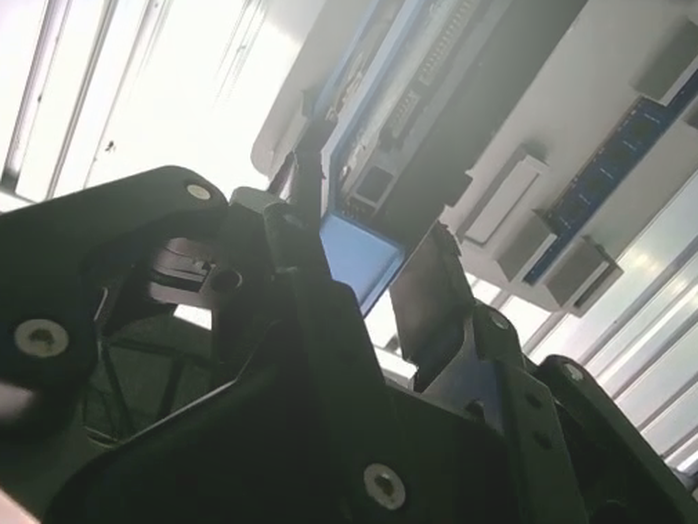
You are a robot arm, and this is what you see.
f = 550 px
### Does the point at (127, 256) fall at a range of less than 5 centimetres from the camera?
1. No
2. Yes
1

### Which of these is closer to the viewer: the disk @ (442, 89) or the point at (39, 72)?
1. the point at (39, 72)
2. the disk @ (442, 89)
2

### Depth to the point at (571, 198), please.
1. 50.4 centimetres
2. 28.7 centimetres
2

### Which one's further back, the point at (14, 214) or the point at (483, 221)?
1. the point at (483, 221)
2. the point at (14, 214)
1

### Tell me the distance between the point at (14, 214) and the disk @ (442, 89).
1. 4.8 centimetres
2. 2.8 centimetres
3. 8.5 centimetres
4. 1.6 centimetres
3

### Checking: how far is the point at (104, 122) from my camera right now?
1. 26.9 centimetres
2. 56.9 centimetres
1

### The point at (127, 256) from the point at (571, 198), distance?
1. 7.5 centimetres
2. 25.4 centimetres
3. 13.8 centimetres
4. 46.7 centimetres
2

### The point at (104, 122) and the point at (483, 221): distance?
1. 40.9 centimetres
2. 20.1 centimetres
2

